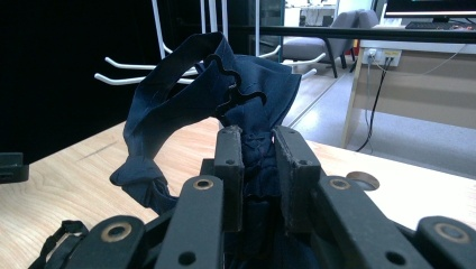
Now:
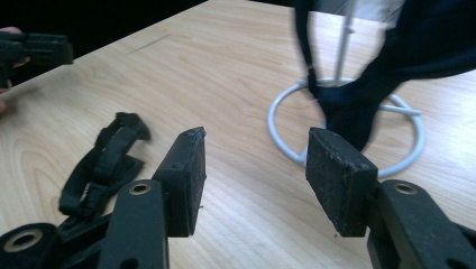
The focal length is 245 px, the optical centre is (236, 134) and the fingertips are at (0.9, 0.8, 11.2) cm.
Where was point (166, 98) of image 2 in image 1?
[108, 203]
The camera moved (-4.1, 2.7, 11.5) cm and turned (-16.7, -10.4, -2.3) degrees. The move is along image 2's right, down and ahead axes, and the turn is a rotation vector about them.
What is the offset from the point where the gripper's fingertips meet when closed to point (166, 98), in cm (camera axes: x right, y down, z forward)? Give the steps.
Match in image 1: (108, 203)
Lens distortion: small
Corrected for the turn = (108, 203) rotated by (16.7, 10.4, 2.3) degrees = (163, 124)
Shift in y = 124 - 98 = 26 px
Pixels from centre = 124 - 134 = -10 px
Depth = (focal length * move down - pixels from centre * move ahead) / shift = (245 * 2.7 - (-10) * 11.5) / 26 = (661.5 - (-115)) / 26 = 776.5 / 26 = 29.9 cm
Right of the camera = (x - centre x) * depth / focal length = (166 - 236) * 29.9 / 245 = -8.5 cm
Down from the camera = (y - centre y) * depth / focal length = (98 - 134) * 29.9 / 245 = -4.4 cm
Offset = (right, down, depth) - fingertips = (-8.5, -4.4, 29.9) - (0.9, 0.8, 11.2) = (-9.4, -5.2, 18.7) cm
Would the fingertips close on that exact spot? no
